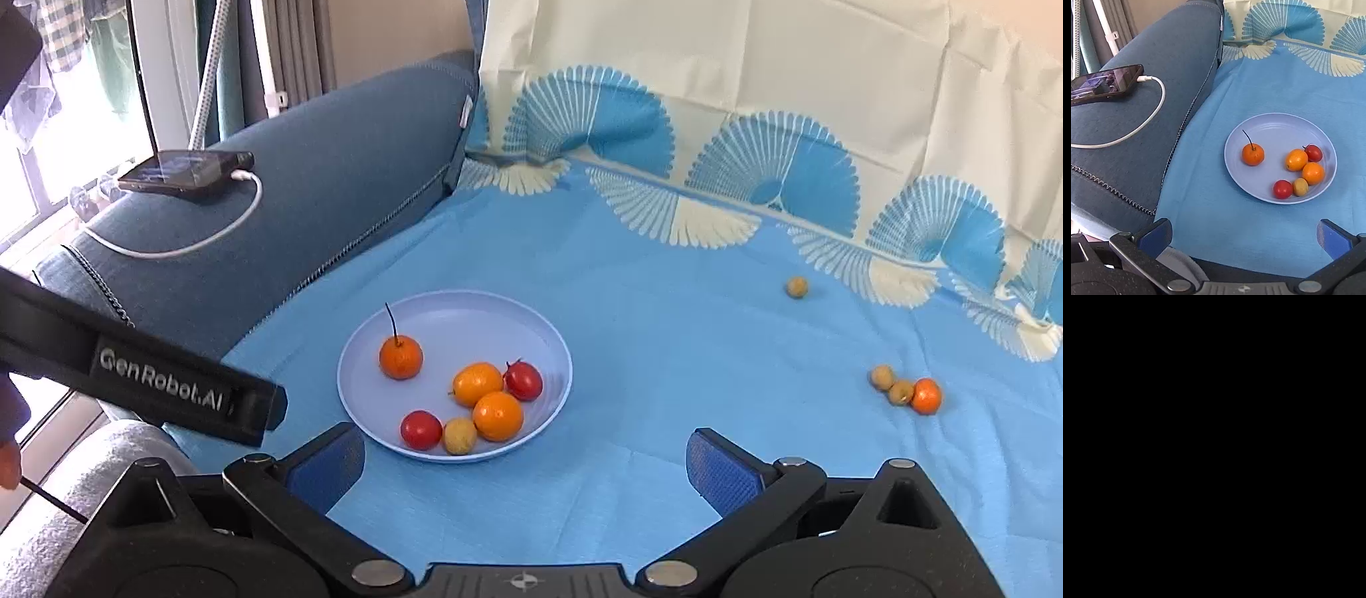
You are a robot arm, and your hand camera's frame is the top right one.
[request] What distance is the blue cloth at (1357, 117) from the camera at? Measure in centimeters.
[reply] 45.2 cm.
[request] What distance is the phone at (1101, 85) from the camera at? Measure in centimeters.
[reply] 26.6 cm.
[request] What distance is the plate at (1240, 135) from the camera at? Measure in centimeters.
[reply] 40.0 cm.
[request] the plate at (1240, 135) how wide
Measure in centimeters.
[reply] 19.2 cm.
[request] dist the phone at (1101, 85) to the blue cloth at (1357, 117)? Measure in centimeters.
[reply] 50.4 cm.
